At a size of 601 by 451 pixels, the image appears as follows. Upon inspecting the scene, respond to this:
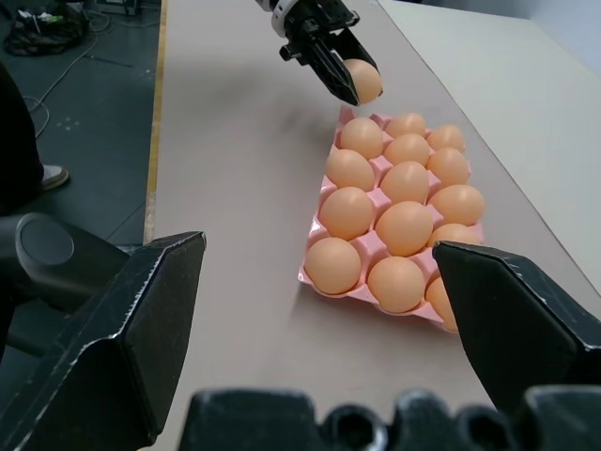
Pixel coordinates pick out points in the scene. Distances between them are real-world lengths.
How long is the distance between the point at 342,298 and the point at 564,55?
29.14 inches

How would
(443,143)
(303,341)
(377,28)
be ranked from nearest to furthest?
(303,341) < (443,143) < (377,28)

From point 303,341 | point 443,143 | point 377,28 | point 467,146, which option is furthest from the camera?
point 377,28

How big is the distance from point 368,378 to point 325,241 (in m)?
0.096

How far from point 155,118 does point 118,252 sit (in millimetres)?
187

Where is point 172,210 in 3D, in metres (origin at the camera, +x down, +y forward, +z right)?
(-0.011, 0.309, -0.103)

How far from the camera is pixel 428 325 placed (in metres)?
0.278

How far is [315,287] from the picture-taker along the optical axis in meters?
0.261

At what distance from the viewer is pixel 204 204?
0.320 metres

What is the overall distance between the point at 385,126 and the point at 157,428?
1.224ft

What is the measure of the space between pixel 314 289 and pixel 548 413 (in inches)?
9.36

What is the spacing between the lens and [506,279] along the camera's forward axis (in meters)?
0.072

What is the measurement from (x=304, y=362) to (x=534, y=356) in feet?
0.643

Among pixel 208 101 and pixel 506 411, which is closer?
pixel 506 411

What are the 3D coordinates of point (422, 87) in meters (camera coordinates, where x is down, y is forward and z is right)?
(-0.196, 0.530, 0.181)

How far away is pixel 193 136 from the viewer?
0.374 meters

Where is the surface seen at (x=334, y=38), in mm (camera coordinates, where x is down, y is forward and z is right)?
(-194, 384, 40)

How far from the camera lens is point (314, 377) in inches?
9.42

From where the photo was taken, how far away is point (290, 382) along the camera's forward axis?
0.770 ft

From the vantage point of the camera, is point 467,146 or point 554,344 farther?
point 467,146

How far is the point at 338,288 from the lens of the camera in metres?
0.256

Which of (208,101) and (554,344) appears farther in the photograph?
(208,101)

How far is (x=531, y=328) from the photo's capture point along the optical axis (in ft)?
0.215
